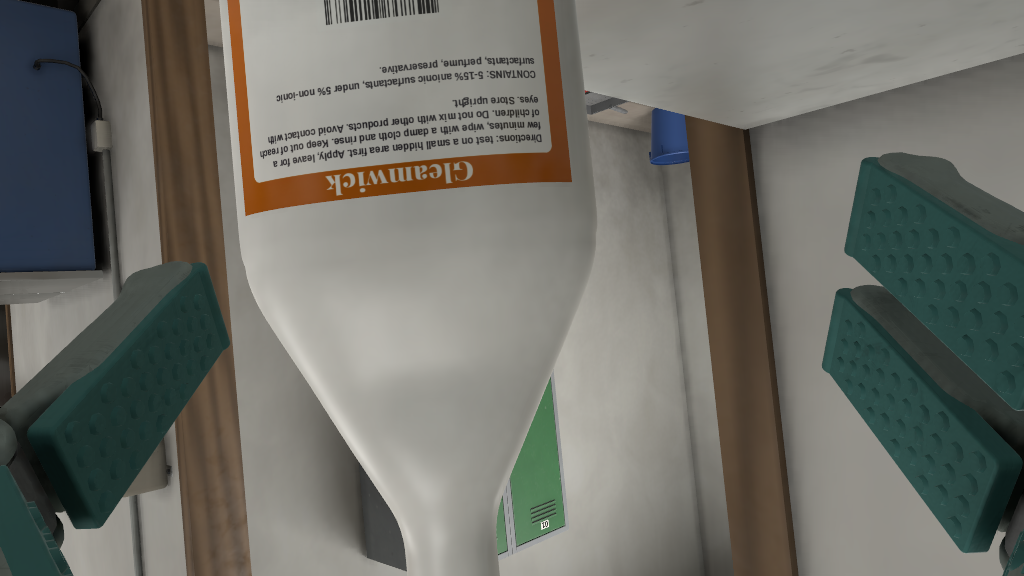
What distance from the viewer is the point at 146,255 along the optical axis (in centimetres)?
159.9

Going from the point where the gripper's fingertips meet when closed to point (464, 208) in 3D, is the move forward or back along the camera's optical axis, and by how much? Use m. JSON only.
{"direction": "forward", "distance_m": 0.049}

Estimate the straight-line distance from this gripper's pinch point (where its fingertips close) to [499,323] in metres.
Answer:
0.06

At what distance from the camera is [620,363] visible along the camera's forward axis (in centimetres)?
361.8

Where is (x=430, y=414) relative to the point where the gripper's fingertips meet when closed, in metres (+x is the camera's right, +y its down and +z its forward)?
(-0.025, 0.034, 0.055)

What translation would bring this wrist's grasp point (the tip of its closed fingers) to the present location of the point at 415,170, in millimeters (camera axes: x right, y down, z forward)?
(-28, -31, 49)

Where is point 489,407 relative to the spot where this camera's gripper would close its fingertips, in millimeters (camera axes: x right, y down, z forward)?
(-9, 33, 57)

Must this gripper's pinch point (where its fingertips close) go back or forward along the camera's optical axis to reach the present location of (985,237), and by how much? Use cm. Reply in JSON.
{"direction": "back", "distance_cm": 4.0}

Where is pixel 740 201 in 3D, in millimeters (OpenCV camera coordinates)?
(179, -68, 538)

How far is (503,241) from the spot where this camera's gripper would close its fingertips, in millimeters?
52

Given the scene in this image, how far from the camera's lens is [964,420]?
9.7 cm

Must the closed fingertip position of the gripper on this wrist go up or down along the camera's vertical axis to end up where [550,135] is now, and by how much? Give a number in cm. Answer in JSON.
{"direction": "up", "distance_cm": 4.1}

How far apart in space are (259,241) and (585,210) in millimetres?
90

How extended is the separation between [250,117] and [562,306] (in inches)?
3.94

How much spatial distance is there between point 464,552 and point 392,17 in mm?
147

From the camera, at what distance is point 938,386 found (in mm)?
104

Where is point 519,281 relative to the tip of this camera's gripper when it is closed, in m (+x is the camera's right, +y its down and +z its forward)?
(-0.001, -0.002, 0.052)

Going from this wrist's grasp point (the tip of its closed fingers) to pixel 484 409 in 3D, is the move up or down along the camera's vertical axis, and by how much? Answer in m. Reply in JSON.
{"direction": "down", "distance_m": 0.033}

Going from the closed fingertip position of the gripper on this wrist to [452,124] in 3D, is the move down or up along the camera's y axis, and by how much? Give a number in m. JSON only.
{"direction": "up", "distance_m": 0.043}

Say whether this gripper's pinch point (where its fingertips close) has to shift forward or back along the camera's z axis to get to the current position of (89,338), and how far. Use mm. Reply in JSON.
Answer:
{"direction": "back", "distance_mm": 26}
